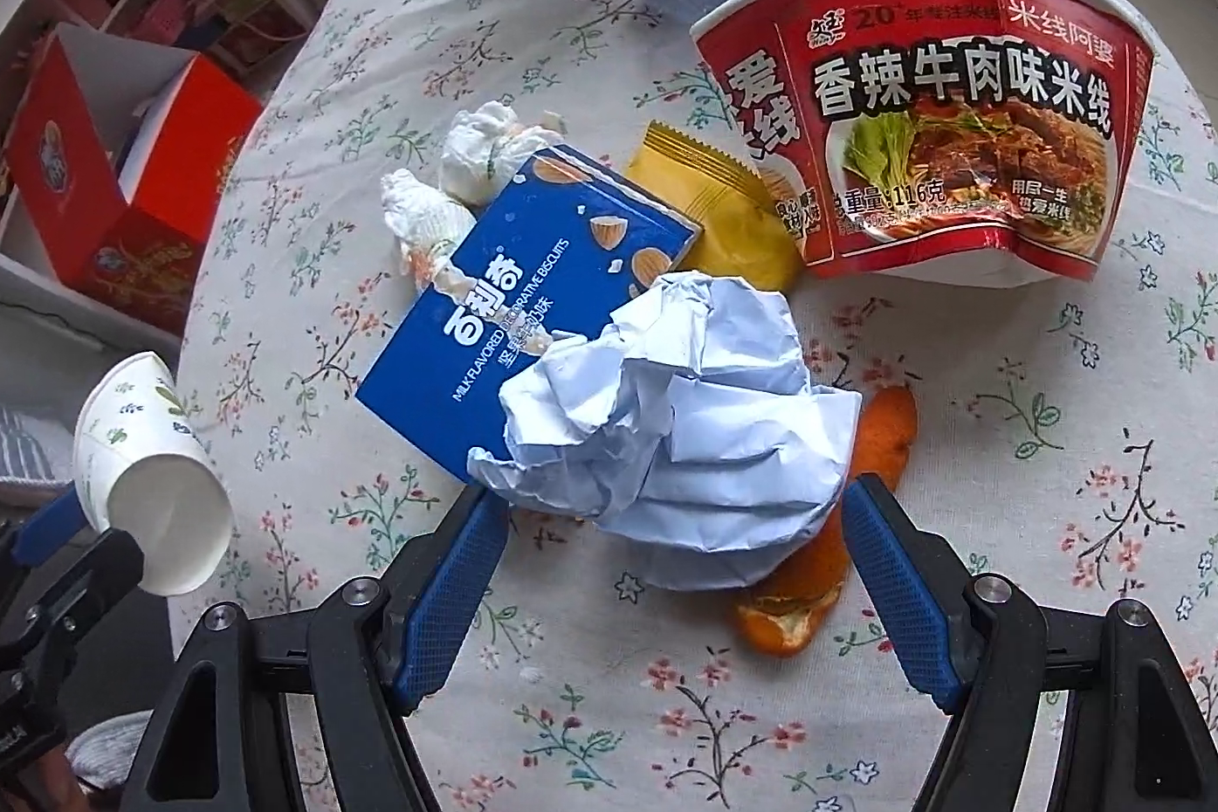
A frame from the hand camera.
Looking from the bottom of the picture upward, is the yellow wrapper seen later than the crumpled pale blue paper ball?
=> yes
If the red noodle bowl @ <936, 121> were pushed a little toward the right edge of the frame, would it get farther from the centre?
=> yes
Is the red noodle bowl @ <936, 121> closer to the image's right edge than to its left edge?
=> yes
